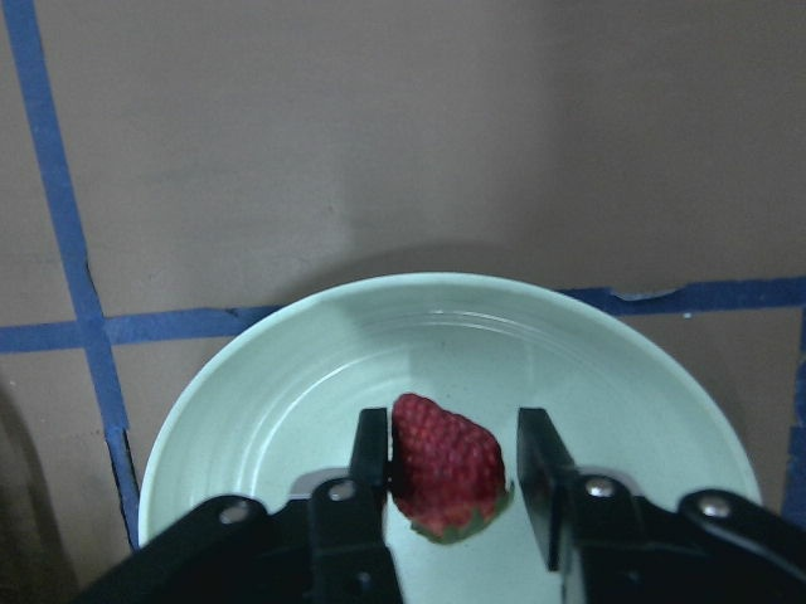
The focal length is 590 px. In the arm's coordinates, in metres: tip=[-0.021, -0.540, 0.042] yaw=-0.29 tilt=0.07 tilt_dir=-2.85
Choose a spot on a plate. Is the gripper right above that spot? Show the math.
Plate: at (485, 345)
Spot straight below the gripper: (455, 442)
Error right in the picture ≈ 0.008 m
Error up in the picture ≈ 0.017 m
Picture right, in the arm's axes = (cos(yaw), sin(yaw)) = (cos(-0.29), sin(-0.29)) = (0.958, -0.286)
Picture up, in the arm's axes = (-sin(yaw), cos(yaw)) = (0.286, 0.958)
Move = error right × picture right + error up × picture up = 0.008 × (0.958, -0.286) + 0.017 × (0.286, 0.958) = (0.013, 0.014) m
Target = tip + move = (-0.021, -0.540) + (0.013, 0.014) = (-0.008, -0.526) m
Length of the move = √(0.013² + 0.014²) = 0.019 m
Lined up (within 0.02 m)? 0.019 < 0.02, so yes
